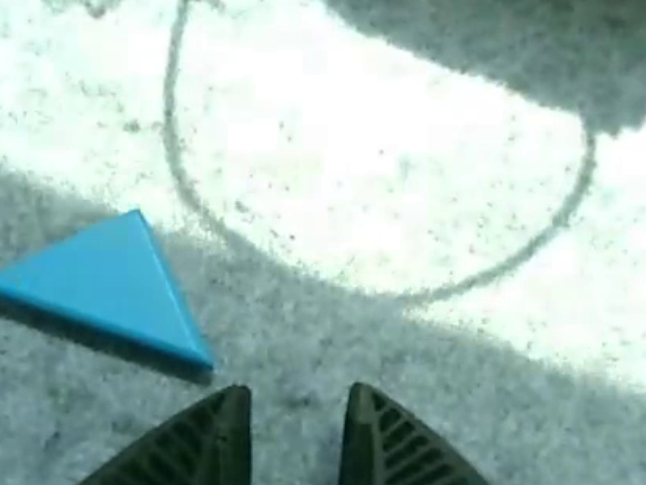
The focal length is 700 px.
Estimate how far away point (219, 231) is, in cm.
14.4
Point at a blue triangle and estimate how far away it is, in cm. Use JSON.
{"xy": [102, 278], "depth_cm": 13.1}
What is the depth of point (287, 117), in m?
0.15
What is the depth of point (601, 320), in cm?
14.1
